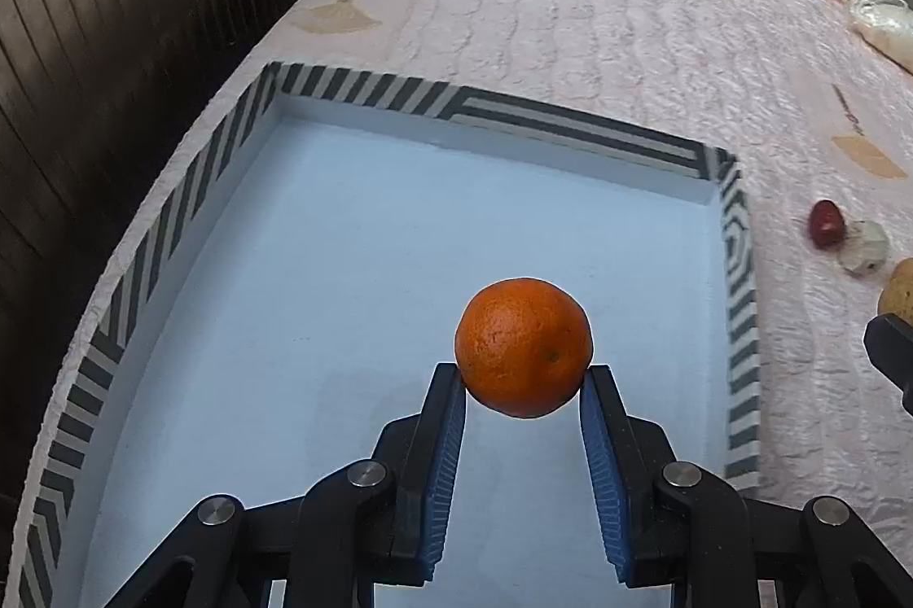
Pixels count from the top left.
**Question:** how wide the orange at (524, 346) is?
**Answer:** ~31 mm

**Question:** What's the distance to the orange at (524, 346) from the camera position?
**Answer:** ~107 mm

